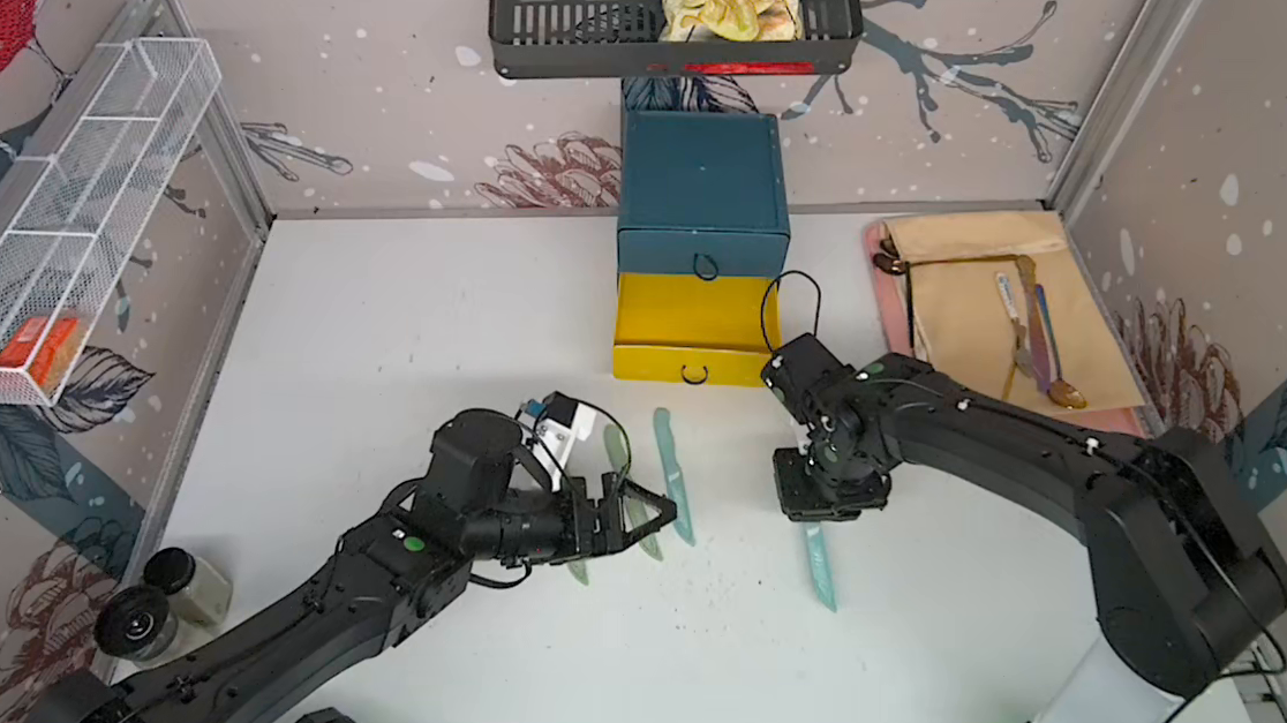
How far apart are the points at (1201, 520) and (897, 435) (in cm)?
19.2
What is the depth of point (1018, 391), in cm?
102.6
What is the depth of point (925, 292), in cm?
112.7
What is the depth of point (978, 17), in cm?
107.2
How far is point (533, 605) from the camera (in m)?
0.866
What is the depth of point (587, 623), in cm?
86.7
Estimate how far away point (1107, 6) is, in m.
1.062
